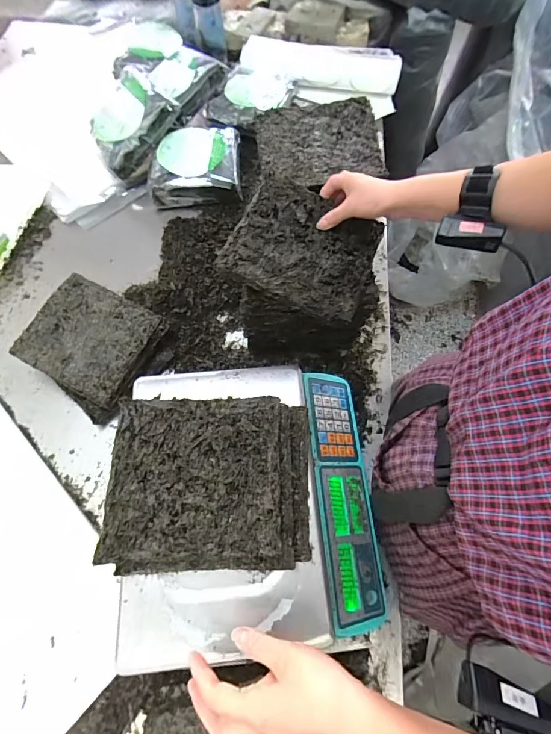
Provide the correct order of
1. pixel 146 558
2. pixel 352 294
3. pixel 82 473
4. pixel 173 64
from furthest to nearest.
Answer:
pixel 173 64, pixel 82 473, pixel 352 294, pixel 146 558

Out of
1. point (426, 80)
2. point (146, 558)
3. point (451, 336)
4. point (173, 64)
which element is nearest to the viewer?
point (146, 558)

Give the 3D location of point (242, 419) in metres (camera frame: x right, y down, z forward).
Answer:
(-0.041, 0.064, 0.468)

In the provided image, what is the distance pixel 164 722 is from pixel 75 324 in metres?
0.58

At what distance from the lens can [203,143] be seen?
0.84 meters

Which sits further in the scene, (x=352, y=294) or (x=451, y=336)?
(x=451, y=336)

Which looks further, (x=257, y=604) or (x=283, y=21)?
(x=283, y=21)

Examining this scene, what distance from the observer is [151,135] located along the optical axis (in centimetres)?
82.5

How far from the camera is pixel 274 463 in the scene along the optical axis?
17.98 inches

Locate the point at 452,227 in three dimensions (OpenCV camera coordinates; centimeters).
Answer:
(20.8, -16.4, 43.1)

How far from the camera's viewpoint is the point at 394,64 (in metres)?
1.04

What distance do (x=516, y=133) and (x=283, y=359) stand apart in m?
0.97

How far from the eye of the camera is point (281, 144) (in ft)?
2.02

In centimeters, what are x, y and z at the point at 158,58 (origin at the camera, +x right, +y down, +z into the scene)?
(-31.7, -83.2, 97.7)

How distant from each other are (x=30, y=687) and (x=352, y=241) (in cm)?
76.4

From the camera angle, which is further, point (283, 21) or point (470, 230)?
point (283, 21)

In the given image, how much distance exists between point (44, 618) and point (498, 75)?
6.747 ft

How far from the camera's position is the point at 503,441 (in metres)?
0.27

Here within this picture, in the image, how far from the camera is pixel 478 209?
42.6 centimetres

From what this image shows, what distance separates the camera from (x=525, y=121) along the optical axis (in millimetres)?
1035

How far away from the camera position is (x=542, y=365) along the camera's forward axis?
24.1cm

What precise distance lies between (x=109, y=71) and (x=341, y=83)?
0.65m

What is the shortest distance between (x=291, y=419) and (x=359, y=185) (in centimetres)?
32.9
